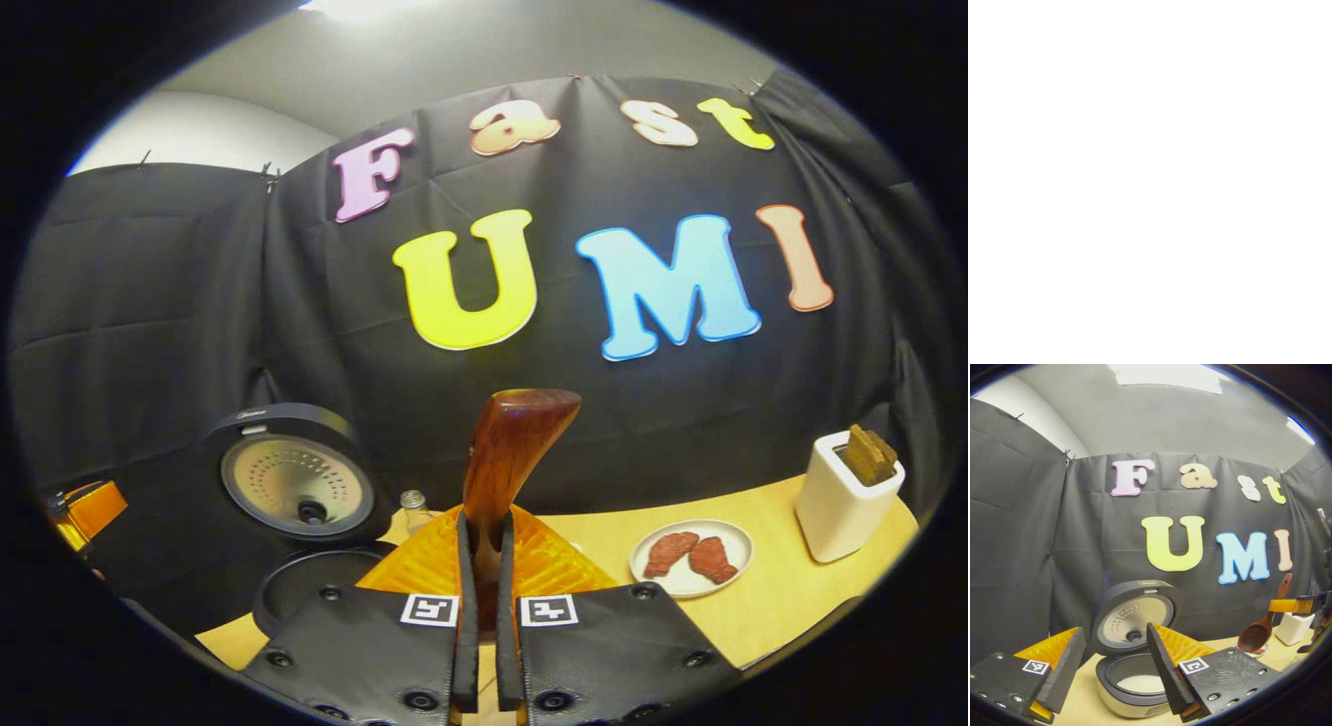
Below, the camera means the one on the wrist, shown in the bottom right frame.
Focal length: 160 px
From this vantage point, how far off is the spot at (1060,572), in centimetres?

82.2 cm.

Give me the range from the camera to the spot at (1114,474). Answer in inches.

40.9 in.

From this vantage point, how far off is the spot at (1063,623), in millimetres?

760 mm.

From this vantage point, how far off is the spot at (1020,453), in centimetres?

56.3 cm.

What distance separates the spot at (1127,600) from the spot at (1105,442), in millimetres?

3143 mm.

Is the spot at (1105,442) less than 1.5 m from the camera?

Nope.

